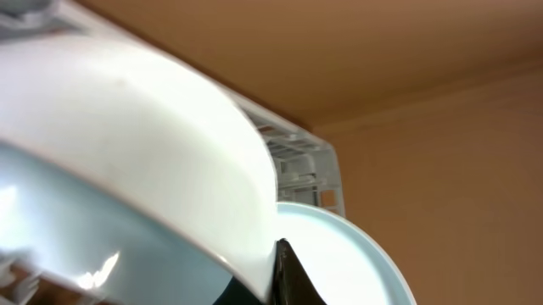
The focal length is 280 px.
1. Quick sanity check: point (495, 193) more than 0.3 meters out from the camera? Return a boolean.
true
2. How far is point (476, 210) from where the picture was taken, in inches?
20.3 inches
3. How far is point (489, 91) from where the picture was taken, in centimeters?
53.0 centimeters
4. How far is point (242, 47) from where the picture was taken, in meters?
0.350 meters
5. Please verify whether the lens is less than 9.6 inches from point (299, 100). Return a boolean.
false
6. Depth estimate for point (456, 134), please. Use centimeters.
54.7 centimeters
